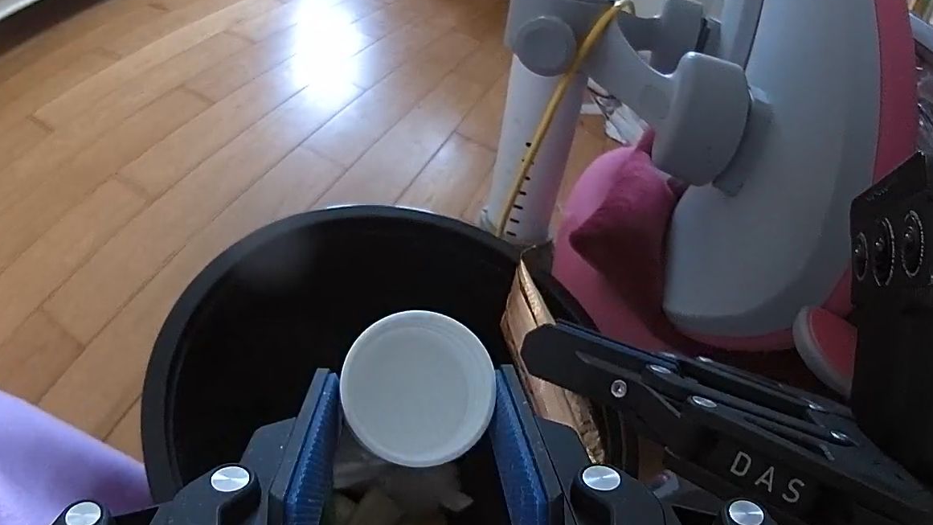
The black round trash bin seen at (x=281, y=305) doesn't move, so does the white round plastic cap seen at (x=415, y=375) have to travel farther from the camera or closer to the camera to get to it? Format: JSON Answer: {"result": "farther"}
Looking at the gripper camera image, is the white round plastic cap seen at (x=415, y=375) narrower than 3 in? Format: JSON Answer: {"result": true}
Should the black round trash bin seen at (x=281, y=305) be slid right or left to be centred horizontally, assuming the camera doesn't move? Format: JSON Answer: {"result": "right"}
